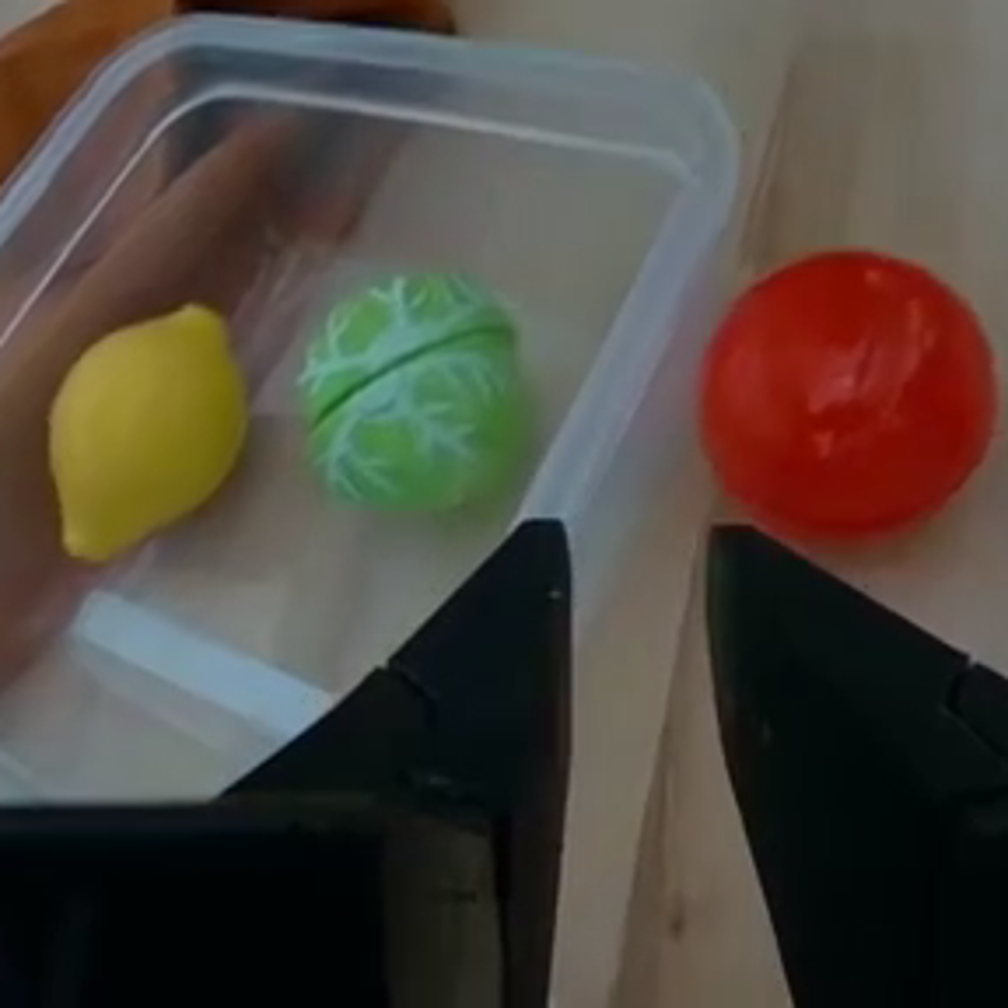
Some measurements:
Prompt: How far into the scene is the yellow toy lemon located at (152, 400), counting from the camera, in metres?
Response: 0.256 m

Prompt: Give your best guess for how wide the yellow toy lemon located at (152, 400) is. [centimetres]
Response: 4.6 cm

